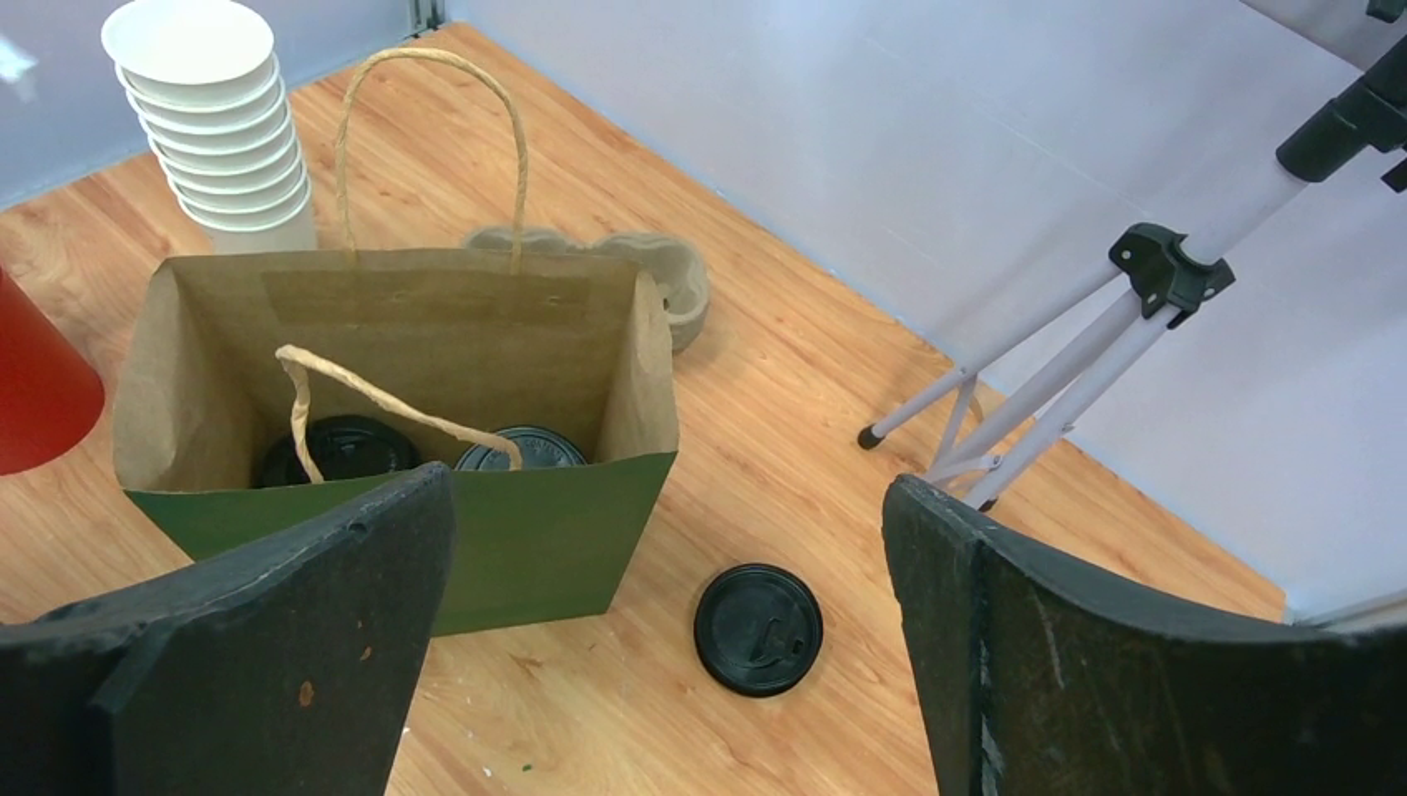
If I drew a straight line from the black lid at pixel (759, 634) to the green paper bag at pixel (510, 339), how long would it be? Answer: 28.4 centimeters
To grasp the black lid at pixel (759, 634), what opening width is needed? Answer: 9.4 centimeters
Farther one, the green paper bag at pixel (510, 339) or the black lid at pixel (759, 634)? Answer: the black lid
